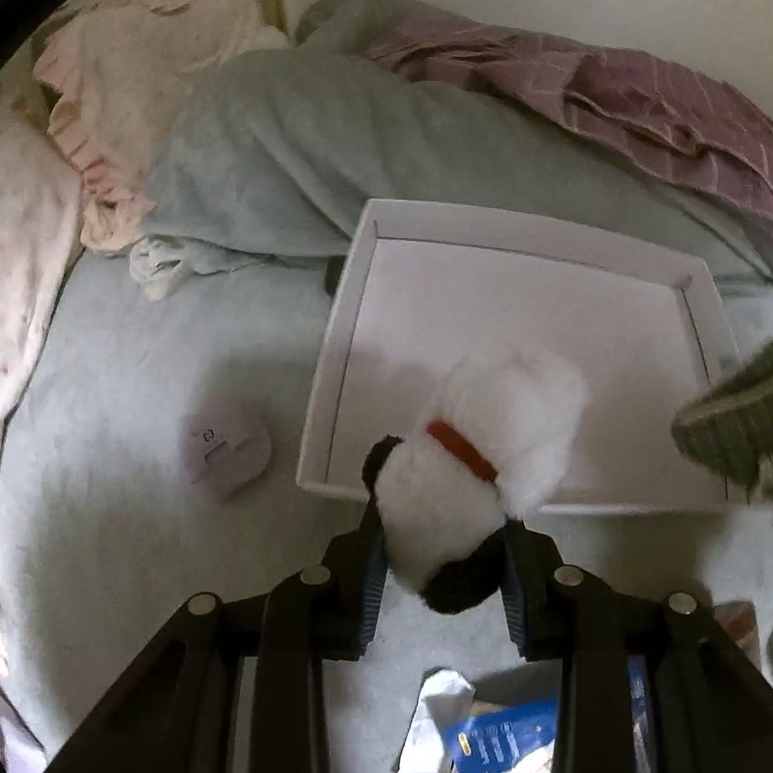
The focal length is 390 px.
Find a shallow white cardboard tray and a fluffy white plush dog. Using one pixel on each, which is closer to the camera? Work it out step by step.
Shallow white cardboard tray: at (531, 238), depth ≈ 25.7 cm
Fluffy white plush dog: at (482, 458), depth ≈ 10.6 cm
Comparison: 10.6 < 25.7
Answer: fluffy white plush dog
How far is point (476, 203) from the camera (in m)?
0.24
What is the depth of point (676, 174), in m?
0.21
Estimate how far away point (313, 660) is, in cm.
5.4
